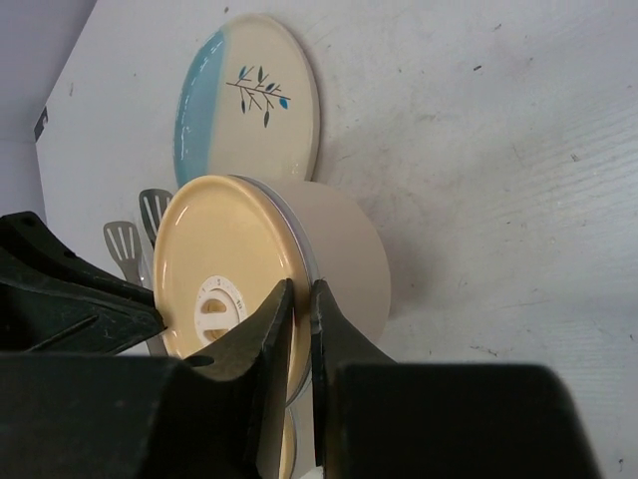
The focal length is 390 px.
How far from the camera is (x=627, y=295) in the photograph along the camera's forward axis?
179mm

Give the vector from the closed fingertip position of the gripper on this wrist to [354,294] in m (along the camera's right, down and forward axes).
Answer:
(0.022, 0.005, 0.023)

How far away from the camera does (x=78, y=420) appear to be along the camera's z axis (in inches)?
1.20

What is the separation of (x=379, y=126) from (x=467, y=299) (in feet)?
0.418

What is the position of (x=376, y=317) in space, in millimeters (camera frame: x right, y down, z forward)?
(28, 36, 192)

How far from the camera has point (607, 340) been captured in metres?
0.185

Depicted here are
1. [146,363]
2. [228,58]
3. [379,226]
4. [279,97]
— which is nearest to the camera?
[146,363]

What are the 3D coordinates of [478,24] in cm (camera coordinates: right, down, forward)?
(9.0, -12.5, 21.8)

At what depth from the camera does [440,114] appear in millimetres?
236

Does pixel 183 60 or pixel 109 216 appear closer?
pixel 183 60

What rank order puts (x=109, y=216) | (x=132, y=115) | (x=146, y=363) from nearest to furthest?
(x=146, y=363) → (x=132, y=115) → (x=109, y=216)

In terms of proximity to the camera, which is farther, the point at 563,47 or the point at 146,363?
the point at 563,47

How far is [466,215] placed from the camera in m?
0.229

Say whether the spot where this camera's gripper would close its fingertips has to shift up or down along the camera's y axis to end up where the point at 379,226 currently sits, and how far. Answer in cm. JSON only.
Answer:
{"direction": "up", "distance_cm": 3.0}

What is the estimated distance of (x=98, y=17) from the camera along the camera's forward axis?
0.588m

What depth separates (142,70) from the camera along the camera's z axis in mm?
500

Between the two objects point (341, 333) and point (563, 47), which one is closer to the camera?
point (341, 333)

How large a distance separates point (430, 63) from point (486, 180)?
8.2 centimetres

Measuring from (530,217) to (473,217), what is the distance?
0.101 feet

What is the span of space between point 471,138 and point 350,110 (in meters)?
0.093

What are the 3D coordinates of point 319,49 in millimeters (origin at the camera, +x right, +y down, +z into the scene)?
(0, -150, 297)

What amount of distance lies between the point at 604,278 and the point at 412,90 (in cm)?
15.2

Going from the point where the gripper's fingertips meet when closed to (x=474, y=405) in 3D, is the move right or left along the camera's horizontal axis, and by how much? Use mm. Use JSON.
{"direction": "right", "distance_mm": 19}

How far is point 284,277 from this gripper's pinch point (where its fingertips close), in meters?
0.008

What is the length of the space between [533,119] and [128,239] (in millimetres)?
487

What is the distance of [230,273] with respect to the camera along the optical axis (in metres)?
0.177

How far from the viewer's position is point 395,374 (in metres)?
0.033
